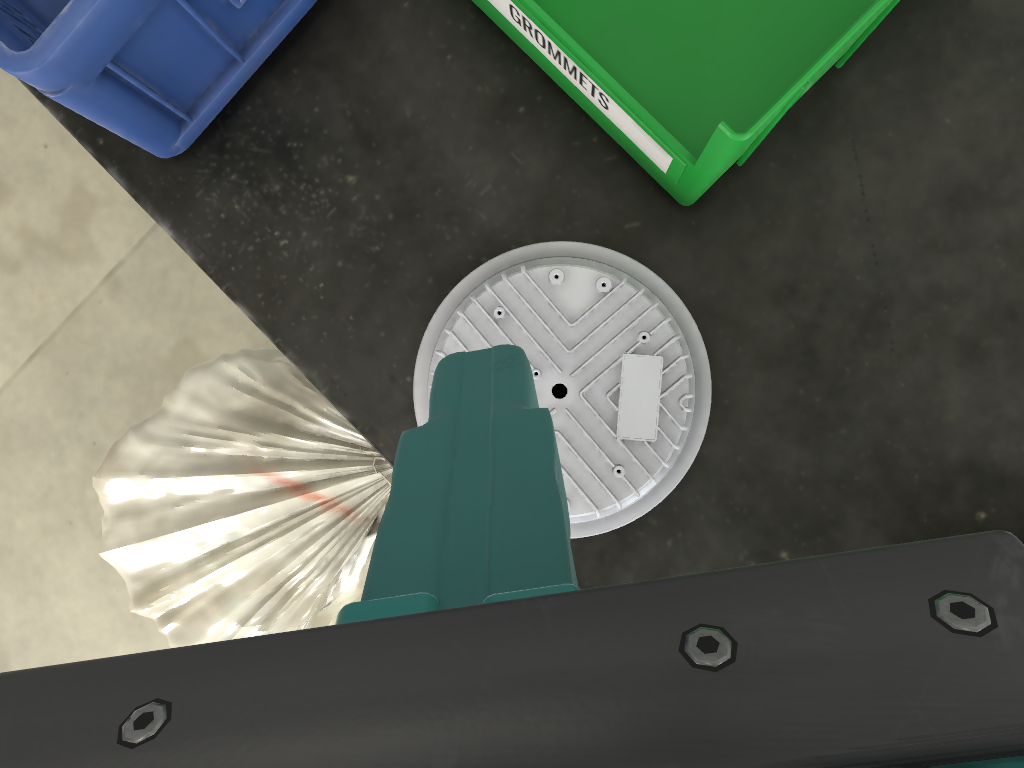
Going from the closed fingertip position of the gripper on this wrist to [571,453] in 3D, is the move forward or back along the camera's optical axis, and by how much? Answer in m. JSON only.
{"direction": "forward", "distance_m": 0.210}

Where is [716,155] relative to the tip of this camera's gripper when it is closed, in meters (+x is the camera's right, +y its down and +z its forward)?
(0.092, -0.097, 0.133)

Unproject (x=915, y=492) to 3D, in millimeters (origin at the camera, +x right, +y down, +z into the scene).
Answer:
(223, 60, 372)

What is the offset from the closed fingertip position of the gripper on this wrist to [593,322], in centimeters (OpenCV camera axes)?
(4.9, -3.4, 20.8)

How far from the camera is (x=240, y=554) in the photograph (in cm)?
76.7

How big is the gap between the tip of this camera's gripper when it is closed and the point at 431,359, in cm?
24.2

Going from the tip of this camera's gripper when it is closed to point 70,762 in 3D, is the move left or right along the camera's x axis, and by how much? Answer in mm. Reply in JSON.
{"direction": "left", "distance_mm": 33}

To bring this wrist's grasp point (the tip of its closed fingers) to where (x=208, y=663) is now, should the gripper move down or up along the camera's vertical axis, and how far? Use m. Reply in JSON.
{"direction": "down", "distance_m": 0.026}

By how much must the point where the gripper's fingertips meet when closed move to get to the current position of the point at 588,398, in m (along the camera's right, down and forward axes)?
(0.046, 0.007, 0.209)

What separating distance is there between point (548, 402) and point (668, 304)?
8.9 cm

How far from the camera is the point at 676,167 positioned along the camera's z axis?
0.33 m

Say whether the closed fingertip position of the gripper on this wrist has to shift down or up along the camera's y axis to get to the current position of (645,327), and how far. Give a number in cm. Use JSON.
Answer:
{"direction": "up", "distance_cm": 3.1}

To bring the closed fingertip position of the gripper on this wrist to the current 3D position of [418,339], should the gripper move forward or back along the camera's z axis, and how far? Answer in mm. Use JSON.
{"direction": "forward", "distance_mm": 240}

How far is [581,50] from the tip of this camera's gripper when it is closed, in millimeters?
233

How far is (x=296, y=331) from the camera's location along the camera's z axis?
1.308 feet

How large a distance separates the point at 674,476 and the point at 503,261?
0.16 meters

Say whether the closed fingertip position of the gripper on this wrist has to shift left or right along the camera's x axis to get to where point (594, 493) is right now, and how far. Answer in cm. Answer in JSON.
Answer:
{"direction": "right", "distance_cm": 5.0}

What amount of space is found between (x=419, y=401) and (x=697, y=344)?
16.2 centimetres

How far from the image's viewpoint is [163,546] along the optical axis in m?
0.79

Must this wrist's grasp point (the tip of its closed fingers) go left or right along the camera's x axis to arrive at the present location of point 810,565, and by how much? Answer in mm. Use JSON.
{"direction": "right", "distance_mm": 33}
